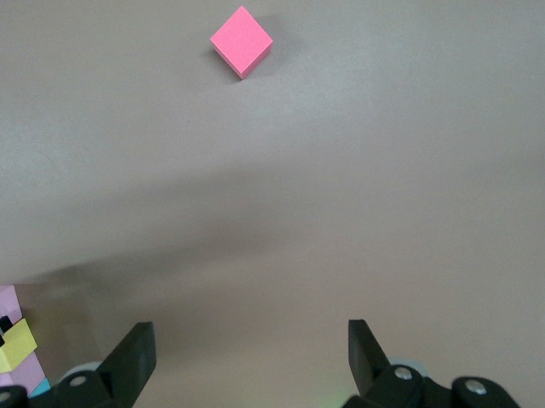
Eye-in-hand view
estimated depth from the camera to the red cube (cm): 42.6
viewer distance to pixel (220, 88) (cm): 49.5
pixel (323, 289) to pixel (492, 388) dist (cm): 49.5
